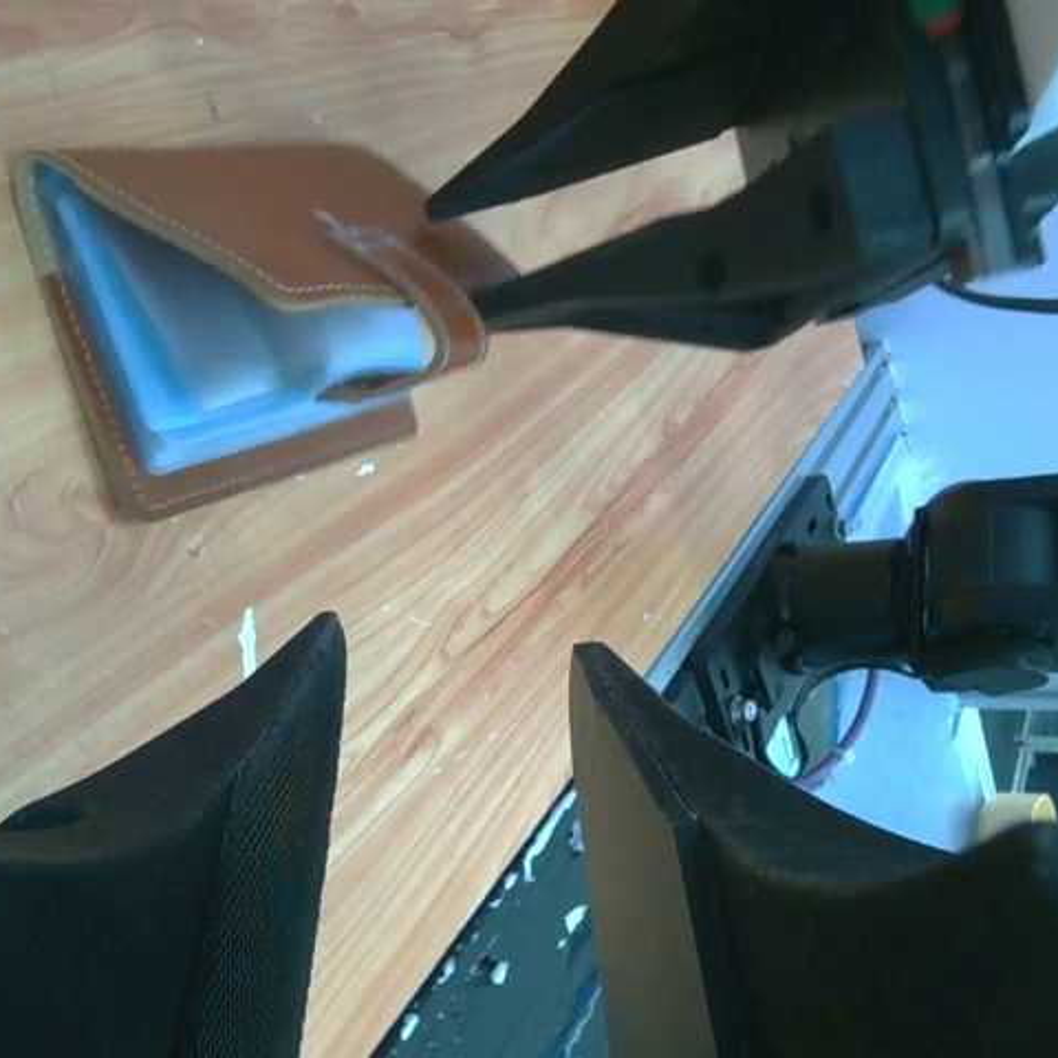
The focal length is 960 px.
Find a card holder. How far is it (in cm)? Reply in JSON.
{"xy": [252, 270], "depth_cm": 18.4}
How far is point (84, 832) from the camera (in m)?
0.07
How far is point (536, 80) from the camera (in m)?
0.37
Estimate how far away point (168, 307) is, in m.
0.21
